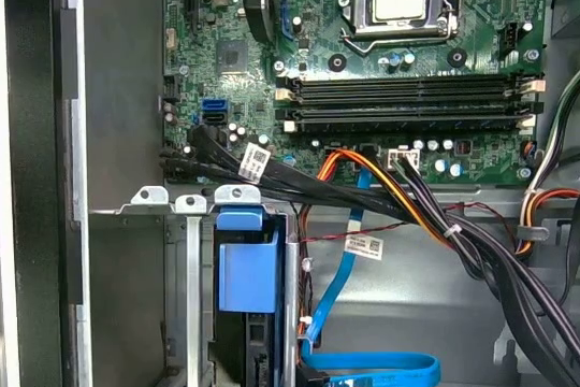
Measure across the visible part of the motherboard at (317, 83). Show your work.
Physical span ≈ 23.9 cm
Opposite edges: (165, 80), (544, 88)
Span in pixels = sqrt((544 - 165)^2 + (88 - 80)^2) = 379 px
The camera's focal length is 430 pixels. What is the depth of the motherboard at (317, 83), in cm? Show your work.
Depth = focal length * physical span / span in pixels = 430 * 23.9 / 379 = 27.1 cm
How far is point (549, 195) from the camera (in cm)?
24.9
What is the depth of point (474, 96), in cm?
26.3
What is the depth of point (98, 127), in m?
0.200
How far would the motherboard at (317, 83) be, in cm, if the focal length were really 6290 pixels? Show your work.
Depth = focal length * physical span / span in pixels = 6290 * 23.9 / 379 = 396.7 cm
